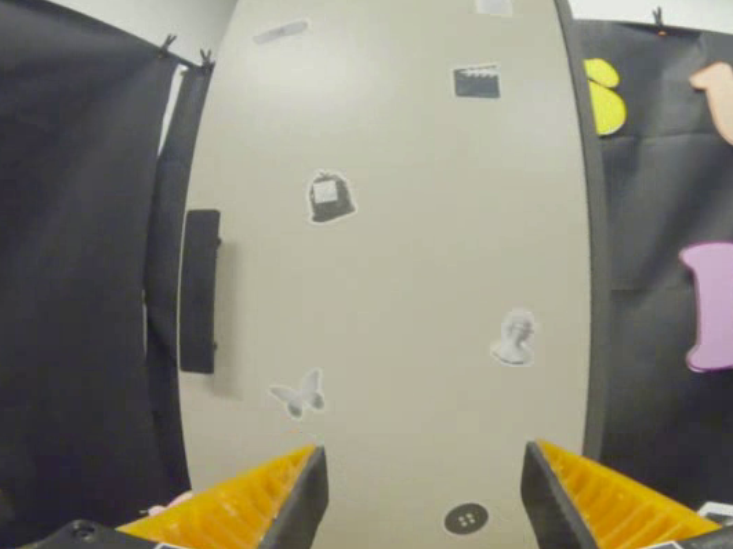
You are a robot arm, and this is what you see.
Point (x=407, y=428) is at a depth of 33 cm.
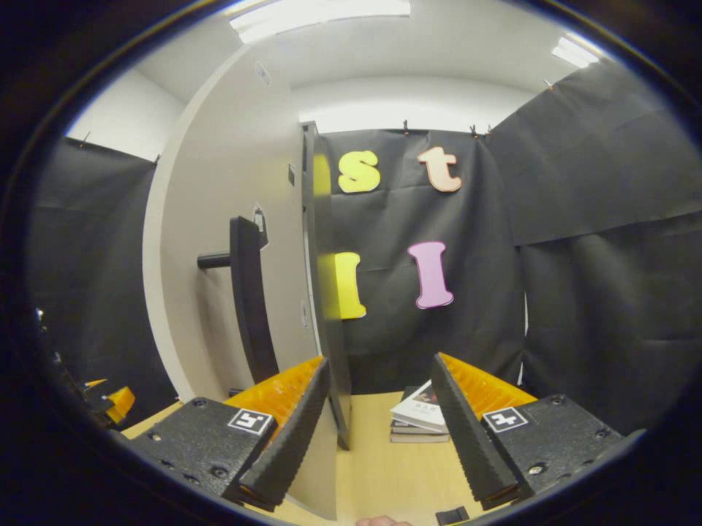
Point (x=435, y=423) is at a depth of 37 cm.
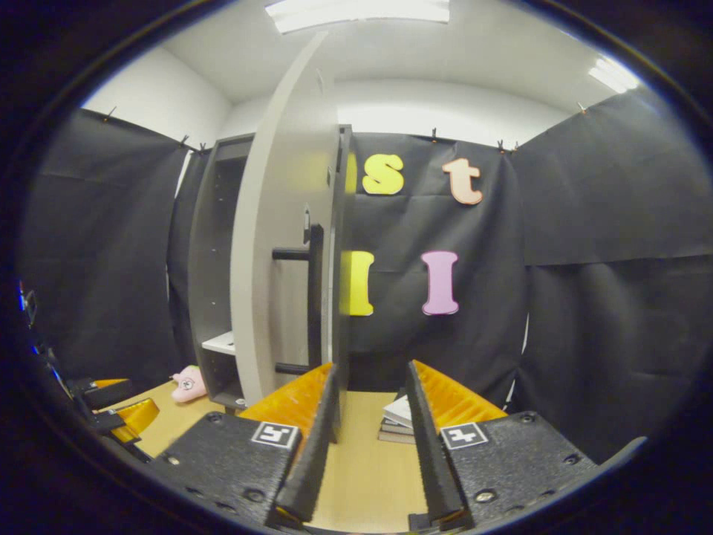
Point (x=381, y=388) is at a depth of 92 cm.
